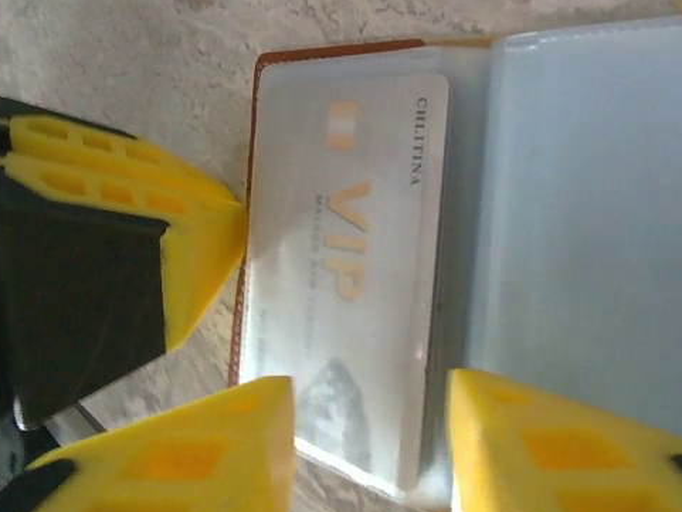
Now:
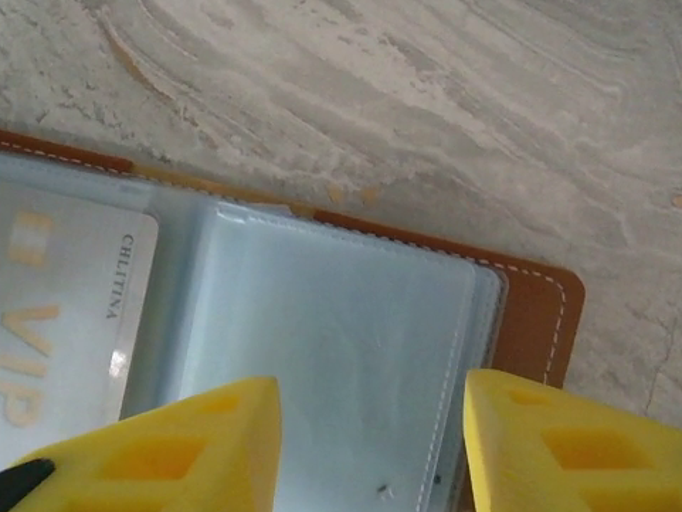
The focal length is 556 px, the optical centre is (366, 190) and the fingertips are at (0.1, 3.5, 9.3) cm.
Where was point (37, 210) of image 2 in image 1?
[344, 98]
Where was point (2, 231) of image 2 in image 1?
[320, 125]
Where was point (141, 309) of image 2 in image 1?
[441, 170]
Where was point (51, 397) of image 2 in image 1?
[372, 270]
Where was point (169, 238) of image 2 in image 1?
[462, 94]
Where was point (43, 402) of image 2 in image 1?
[365, 275]
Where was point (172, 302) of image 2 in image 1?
[478, 159]
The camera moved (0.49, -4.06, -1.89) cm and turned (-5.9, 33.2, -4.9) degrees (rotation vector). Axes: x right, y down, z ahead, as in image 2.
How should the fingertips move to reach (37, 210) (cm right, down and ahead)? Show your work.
Match in image 1: (344, 98)
Lens distortion: small
With the camera's turn undone = (344, 98) rotated by (5.9, -33.2, 4.9) degrees = (-22, -10)
Parallax in y = -10 - 210 = -220 px
Pixels from centre = -10 - 190 = -200 px
Depth = (focal length · move down - pixels from centre · move ahead) / parallax = (556 · (-4.06) - (-200) · (-1.89)) / (-220) = (-2257.36 - 378) / (-220) = -2635.36 / (-220) = 12.0 cm
Right of the camera = (x - centre x) · depth / focal length = (37 - 366) · 12.0 / 556 = -7.1 cm
Down from the camera = (y - centre y) · depth / focal length = (210 - 190) · 12.0 / 556 = 0.4 cm
Offset = (right, down, depth) - fingertips = (-7.1, 0.4, 12.0) - (0.1, 3.5, 9.3) = (-7.2, -3.1, 2.7) cm
Would the fingertips close on that exact spot? no
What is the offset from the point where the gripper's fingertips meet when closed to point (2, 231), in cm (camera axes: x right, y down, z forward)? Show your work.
Match in image 1: (320, 125)
Lens distortion: small
With the camera's turn undone = (320, 125) rotated by (5.9, -33.2, 4.9) degrees = (-61, 18)
Parallax in y = 18 - 231 = -213 px
Pixels from centre = 18 - 190 = -172 px
Depth = (focal length · move down - pixels from centre · move ahead) / parallax = (556 · (-4.06) - (-172) · (-1.89)) / (-213) = (-2257.36 - 325.08) / (-213) = -2582.44 / (-213) = 12.1 cm
Right of the camera = (x - centre x) · depth / focal length = (2 - 366) · 12.1 / 556 = -7.9 cm
Down from the camera = (y - centre y) · depth / focal length = (231 - 190) · 12.1 / 556 = 0.9 cm
Offset = (right, down, depth) - fingertips = (-7.9, 0.9, 12.1) - (0.1, 3.5, 9.3) = (-8.0, -2.6, 2.8) cm
Would the fingertips close on that exact spot? no
